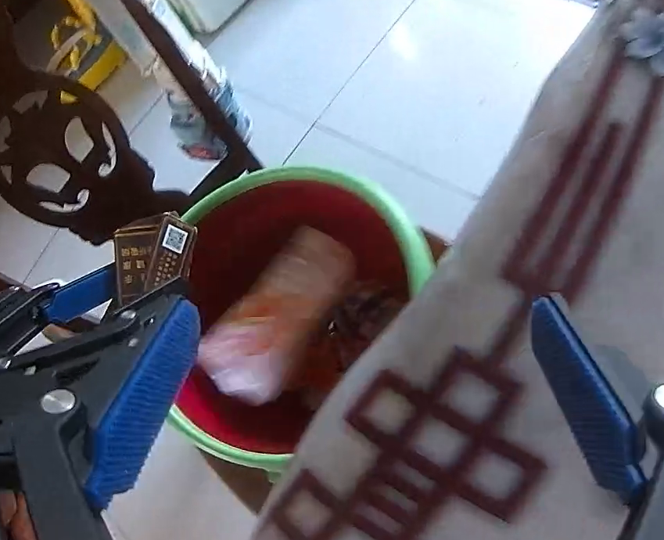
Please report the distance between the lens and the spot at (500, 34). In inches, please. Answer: The depth is 46.0 inches.
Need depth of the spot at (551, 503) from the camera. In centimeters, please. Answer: Maybe 20.1 centimeters.
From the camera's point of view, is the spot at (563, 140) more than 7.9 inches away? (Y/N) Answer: Y.
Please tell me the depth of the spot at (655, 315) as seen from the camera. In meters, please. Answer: The camera is 0.211 meters from the spot at (655, 315).
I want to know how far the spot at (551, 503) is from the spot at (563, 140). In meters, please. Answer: Roughly 0.205 meters.
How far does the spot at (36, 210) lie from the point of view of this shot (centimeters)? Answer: I'd estimate 48.5 centimeters.
